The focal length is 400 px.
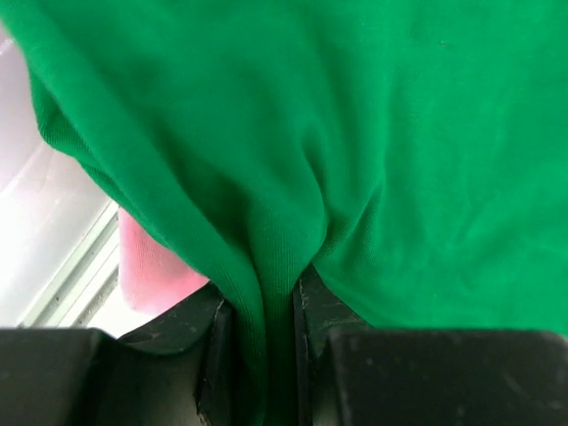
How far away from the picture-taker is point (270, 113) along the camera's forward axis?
6.01 inches

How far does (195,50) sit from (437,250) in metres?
0.140

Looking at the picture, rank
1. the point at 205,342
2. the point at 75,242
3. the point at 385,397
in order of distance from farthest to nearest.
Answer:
the point at 75,242
the point at 205,342
the point at 385,397

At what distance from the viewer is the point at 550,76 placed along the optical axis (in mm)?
191

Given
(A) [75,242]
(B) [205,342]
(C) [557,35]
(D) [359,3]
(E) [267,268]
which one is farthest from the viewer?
(A) [75,242]

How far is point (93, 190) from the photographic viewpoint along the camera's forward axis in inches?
11.49

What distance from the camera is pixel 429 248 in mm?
192

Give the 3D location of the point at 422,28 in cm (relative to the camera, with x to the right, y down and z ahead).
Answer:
(6.1, -8.1, 17.6)

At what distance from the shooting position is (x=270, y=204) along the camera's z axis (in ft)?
0.437

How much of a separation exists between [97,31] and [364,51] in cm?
10.2

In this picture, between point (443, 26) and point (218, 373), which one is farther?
point (443, 26)

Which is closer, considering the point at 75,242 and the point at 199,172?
the point at 199,172

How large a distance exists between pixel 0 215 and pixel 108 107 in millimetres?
150

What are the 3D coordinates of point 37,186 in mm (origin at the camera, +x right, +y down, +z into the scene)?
(-145, -16, 236)

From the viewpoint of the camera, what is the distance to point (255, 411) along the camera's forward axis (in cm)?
11.1

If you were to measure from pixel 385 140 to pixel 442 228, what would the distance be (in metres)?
0.052

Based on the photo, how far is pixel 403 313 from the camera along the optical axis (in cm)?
18.8

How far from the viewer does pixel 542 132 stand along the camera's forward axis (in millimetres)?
195

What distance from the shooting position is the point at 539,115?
0.636 ft

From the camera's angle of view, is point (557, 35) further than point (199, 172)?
Yes

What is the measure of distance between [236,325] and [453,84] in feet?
0.497

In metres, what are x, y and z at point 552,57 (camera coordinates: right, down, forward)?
(0.128, -0.074, 0.189)

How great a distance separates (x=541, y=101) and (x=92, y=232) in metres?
0.311
